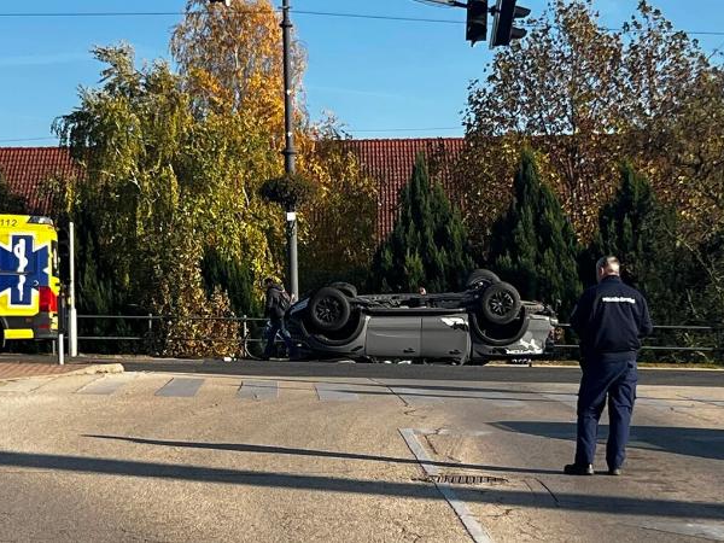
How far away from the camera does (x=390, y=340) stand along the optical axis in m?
24.6

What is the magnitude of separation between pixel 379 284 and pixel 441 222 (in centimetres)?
240

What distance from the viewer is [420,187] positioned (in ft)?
113

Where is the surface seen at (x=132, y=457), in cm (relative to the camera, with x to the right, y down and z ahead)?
(-192, 156, 1073)

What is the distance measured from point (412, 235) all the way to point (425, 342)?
9380mm

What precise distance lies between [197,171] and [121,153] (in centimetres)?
212

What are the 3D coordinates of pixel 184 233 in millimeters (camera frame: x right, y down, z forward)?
(-4673, -998, 33721)

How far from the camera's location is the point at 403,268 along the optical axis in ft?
109

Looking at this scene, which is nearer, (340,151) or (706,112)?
(706,112)

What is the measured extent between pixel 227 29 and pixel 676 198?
17.5 meters

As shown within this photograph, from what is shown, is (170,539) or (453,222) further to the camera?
(453,222)

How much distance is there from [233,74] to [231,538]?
126ft

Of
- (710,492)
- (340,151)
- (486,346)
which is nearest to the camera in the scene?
(710,492)

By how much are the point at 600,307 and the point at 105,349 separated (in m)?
24.3

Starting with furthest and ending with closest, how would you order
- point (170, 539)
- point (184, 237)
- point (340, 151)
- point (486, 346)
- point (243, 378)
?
point (340, 151), point (184, 237), point (486, 346), point (243, 378), point (170, 539)

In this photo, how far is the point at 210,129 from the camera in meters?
35.6

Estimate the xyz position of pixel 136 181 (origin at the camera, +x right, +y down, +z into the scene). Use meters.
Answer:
(-6.08, -2.43, 34.69)

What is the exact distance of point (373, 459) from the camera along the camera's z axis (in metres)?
10.9

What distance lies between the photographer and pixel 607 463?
10.4 meters

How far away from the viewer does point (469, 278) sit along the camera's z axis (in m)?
27.1

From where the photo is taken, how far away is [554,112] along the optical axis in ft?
121

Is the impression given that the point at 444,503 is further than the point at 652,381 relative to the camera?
No

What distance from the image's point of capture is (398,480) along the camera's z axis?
9.84 m
